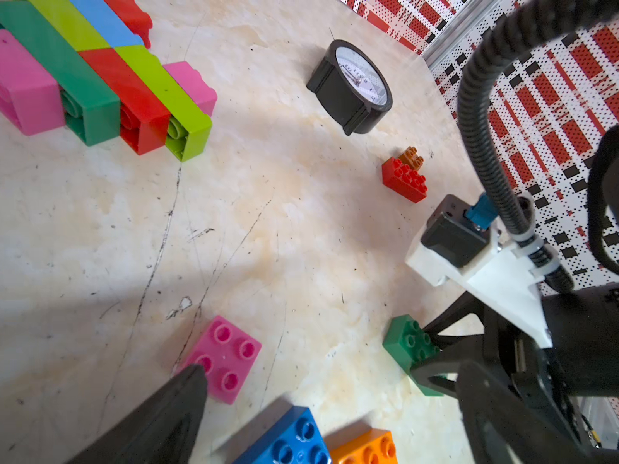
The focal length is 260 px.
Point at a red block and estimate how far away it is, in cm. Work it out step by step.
Position in the image: (401, 179)
Edge pixels: (382, 166), (426, 194)
Span in the image = sqrt((426 - 382)^2 + (194 - 166)^2) = 52 px
Physical span ≈ 6.9 cm
Distance from the camera = focal length * physical span / span in the image = 260 * 6.9 / 52 = 34.5 cm
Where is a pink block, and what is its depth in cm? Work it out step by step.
Position in the image: (226, 352)
Edge pixels: (197, 342), (247, 376)
Span in the image = sqrt((247 - 197)^2 + (376 - 342)^2) = 60 px
Physical span ≈ 3.2 cm
Distance from the camera = focal length * physical span / span in the image = 260 * 3.2 / 60 = 13.9 cm
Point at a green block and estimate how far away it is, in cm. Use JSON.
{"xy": [89, 99], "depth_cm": 13.9}
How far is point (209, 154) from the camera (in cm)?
20.5
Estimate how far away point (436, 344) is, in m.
0.241
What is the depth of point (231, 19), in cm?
28.3
